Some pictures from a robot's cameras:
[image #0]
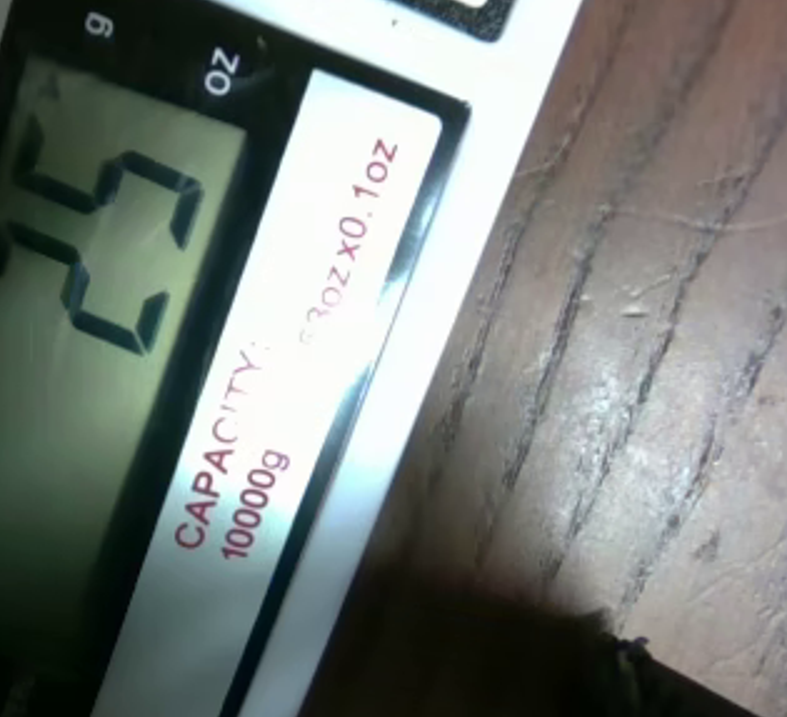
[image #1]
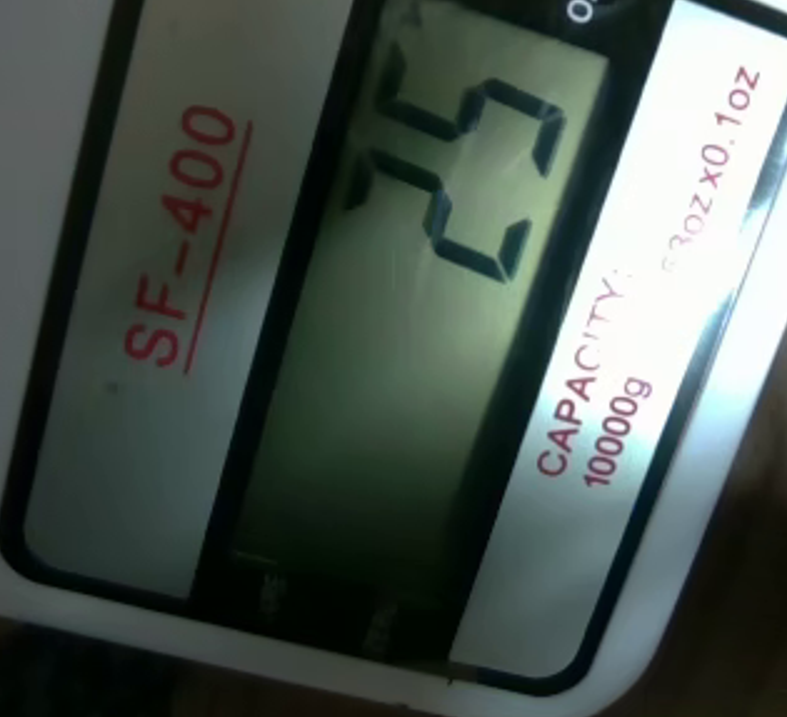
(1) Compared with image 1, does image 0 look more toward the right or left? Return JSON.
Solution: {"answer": "right"}
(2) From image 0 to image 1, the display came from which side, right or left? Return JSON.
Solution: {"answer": "left"}
